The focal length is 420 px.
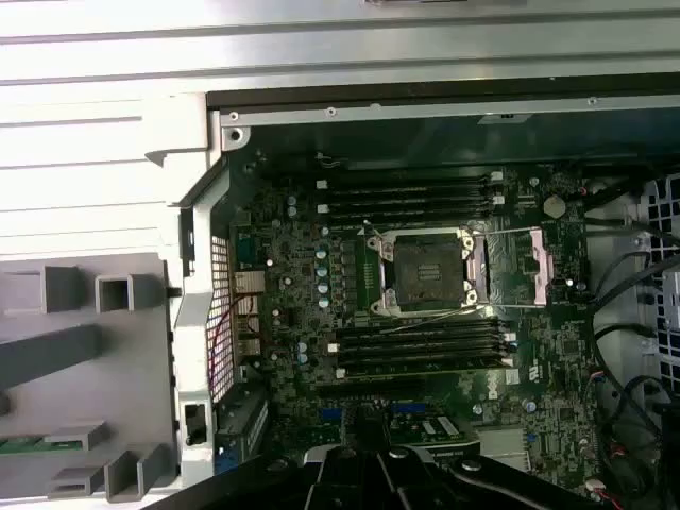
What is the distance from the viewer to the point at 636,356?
0.38m

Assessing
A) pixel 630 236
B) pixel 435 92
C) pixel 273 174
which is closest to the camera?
pixel 435 92

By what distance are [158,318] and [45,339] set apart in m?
0.09

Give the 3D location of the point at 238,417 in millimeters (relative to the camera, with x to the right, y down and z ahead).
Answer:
(-66, 104, 278)

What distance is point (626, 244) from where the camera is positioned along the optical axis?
0.39 m

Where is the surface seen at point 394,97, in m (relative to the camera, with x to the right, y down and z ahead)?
(0.029, -0.084, 0.216)

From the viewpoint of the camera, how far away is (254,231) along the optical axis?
36.3 centimetres

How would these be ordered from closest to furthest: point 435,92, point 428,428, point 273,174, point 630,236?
point 435,92, point 428,428, point 273,174, point 630,236

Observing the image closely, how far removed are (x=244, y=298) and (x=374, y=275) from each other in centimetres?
11.0

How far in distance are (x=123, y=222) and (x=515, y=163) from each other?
35.6 centimetres

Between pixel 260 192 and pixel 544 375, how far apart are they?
294 mm

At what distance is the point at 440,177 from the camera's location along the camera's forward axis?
1.199 feet

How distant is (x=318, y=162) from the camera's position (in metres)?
0.33

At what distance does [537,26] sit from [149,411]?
503 millimetres

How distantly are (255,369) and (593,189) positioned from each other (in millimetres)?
346

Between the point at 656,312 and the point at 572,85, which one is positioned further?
the point at 656,312

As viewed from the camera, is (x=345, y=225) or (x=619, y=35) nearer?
(x=345, y=225)

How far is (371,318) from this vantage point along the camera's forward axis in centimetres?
36.2

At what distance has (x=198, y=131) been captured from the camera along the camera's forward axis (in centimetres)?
21.3

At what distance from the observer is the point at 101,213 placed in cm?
38.0

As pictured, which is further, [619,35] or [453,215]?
[619,35]

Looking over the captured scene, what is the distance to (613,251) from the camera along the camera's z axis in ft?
1.26

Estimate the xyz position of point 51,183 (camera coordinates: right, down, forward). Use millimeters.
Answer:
(-262, -71, 380)
